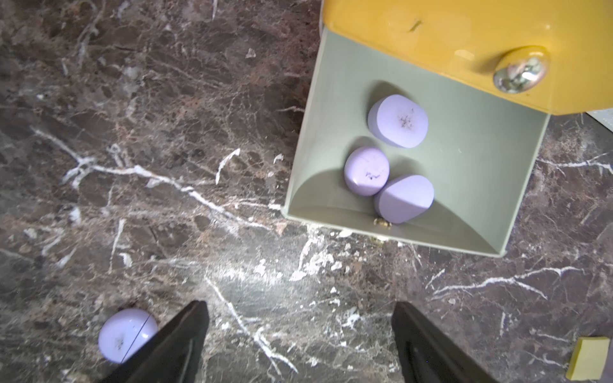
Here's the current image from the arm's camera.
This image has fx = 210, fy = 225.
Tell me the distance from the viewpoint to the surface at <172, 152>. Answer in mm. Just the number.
215
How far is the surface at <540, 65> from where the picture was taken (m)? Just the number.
0.113
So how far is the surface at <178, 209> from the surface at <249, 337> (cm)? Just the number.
16.4
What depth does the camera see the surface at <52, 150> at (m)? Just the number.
0.195
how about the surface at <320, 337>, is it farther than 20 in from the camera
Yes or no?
No
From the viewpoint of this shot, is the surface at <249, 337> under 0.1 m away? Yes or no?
No
